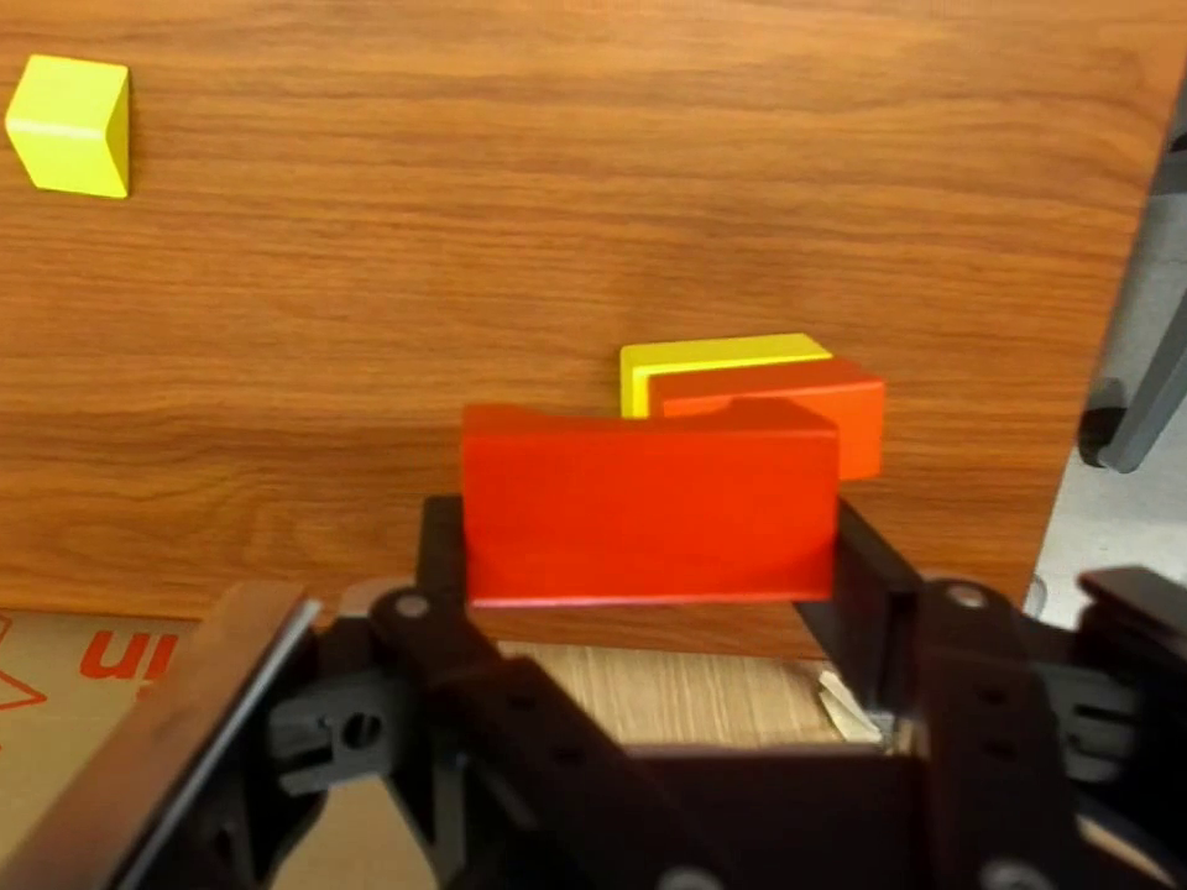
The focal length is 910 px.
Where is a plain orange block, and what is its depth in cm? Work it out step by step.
Pixel: (659, 508)
Edges: (464, 506), (836, 499)
Size in pixels = sqrt((836 - 464)**2 + (506 - 499)**2) = 372 px
Actual size ~ 6.0 cm
Depth = focal length * actual size / size in pixels = 910 * 6.0 / 372 = 14.7 cm
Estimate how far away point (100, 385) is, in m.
0.318
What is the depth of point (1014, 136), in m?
0.286
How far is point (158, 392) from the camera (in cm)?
31.9
